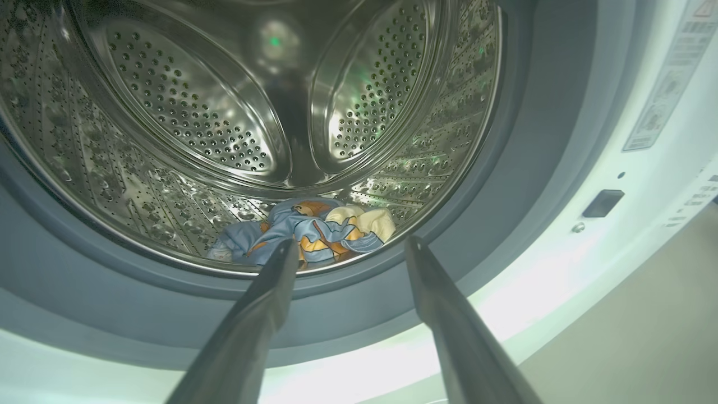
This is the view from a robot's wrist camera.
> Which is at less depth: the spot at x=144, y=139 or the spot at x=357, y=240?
the spot at x=357, y=240
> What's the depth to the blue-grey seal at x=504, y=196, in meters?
approx. 0.180 m
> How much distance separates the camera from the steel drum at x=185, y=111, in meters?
approx. 0.408 m
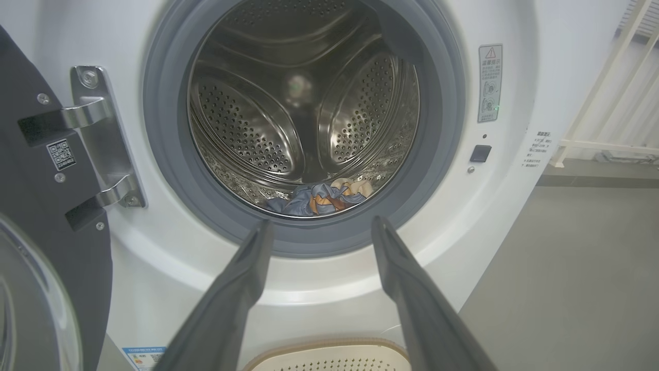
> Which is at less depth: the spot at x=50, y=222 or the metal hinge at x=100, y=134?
the spot at x=50, y=222
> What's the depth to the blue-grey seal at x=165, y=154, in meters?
approx. 0.238 m
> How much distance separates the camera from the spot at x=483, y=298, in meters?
approx. 0.644 m
